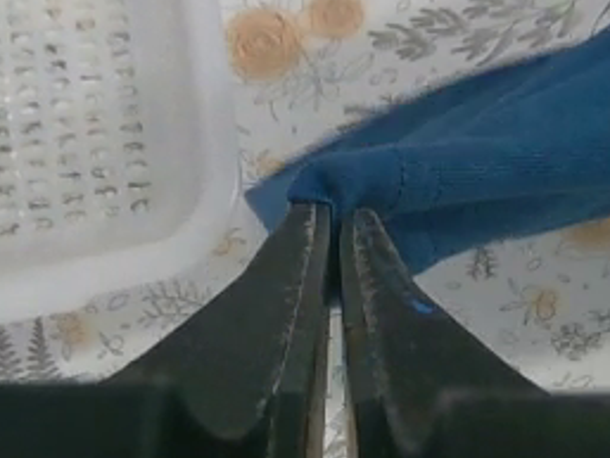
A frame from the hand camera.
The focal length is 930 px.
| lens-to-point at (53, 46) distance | 0.460 m |
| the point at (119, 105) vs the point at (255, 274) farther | the point at (119, 105) |
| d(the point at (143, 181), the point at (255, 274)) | 0.347 m |
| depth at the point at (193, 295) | 0.444 m |
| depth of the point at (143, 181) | 0.450 m |
